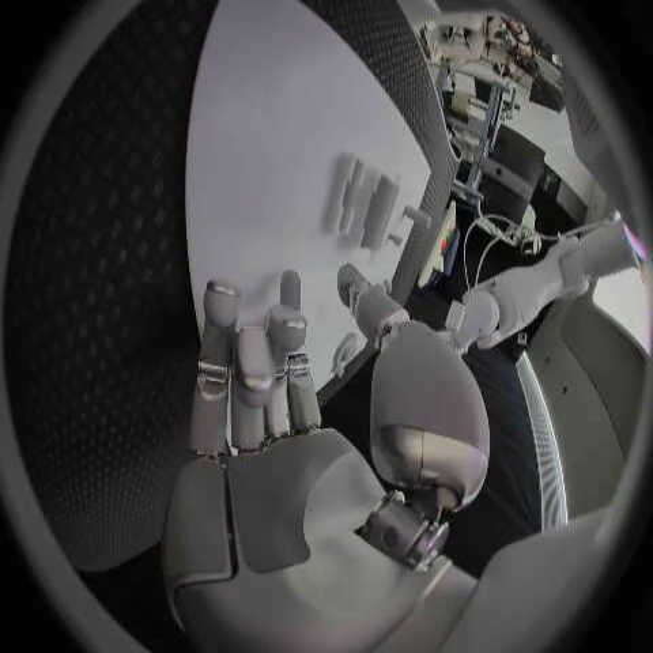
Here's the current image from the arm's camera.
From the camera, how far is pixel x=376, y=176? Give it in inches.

6.5 inches

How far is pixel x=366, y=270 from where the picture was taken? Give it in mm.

258 millimeters

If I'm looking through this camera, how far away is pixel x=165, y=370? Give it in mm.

101 millimeters

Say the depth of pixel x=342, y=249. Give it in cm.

18.8 centimeters

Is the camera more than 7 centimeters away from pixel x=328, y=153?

yes

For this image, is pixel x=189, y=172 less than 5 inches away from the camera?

yes

